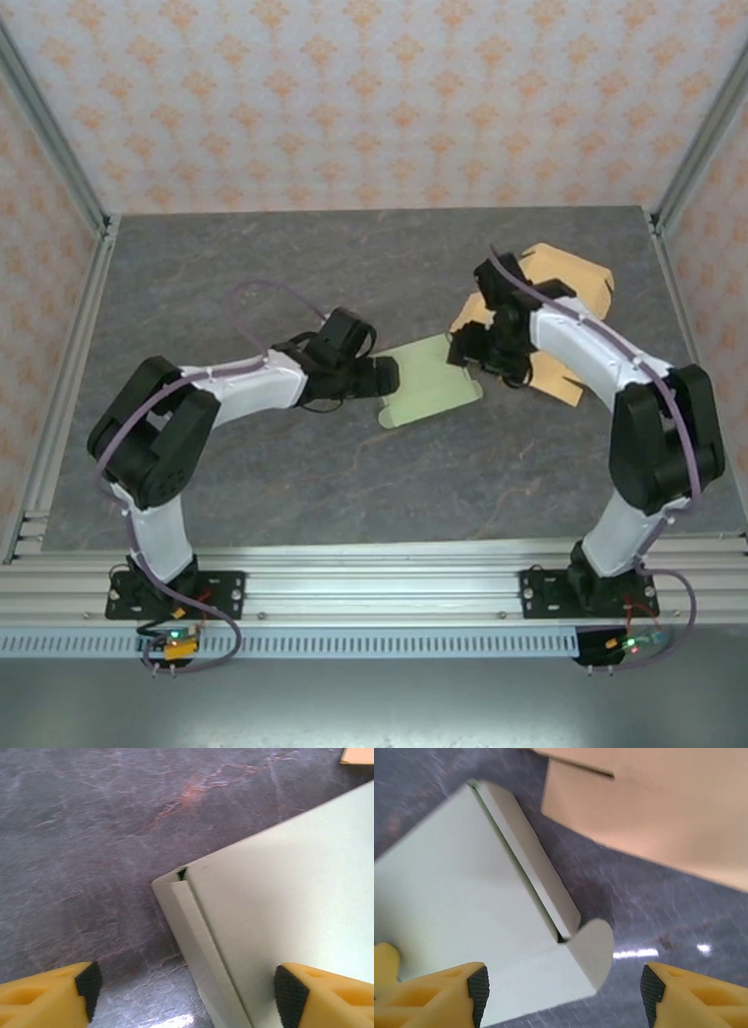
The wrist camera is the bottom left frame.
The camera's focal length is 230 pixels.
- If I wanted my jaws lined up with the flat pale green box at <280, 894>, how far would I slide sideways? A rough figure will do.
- right: 4 centimetres
